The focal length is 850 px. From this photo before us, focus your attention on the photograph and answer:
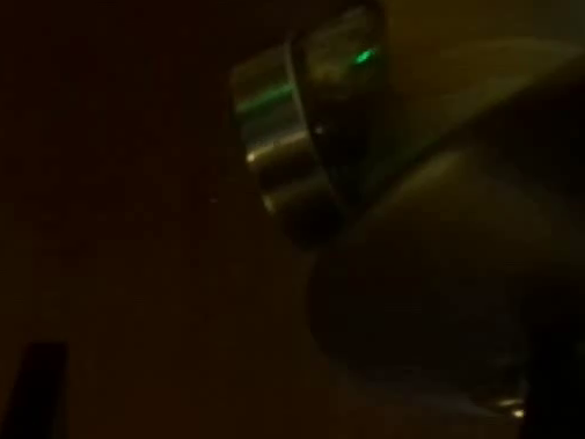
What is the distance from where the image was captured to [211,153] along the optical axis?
34.5 cm

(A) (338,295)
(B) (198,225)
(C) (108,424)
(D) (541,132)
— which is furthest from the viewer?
(B) (198,225)

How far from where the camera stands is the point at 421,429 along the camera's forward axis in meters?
0.326

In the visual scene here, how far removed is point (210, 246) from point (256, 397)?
0.200 feet

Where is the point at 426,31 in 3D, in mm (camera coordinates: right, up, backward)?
(23, 34, -164)

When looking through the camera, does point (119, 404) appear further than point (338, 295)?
Yes

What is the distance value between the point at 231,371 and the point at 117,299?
0.049 m

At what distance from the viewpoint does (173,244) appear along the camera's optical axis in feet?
1.058

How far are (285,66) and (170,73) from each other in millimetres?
184

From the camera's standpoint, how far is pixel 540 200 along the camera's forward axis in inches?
5.41

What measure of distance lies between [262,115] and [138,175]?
6.40 inches

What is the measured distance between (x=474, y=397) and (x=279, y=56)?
0.081 meters

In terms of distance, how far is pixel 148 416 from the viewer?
291 millimetres

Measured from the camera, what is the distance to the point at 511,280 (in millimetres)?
152

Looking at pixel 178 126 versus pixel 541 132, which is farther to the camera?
pixel 178 126

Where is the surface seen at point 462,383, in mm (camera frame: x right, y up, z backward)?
(34, -34, -180)

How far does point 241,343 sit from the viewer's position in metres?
0.316

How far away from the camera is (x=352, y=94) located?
173mm

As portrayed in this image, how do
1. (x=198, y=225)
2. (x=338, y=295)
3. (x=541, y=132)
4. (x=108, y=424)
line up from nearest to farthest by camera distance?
(x=541, y=132) → (x=338, y=295) → (x=108, y=424) → (x=198, y=225)

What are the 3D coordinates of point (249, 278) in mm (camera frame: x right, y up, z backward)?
(-17, -23, -329)

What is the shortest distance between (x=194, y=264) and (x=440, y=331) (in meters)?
0.171

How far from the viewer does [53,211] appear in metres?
0.307

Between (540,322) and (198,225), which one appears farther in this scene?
(198,225)
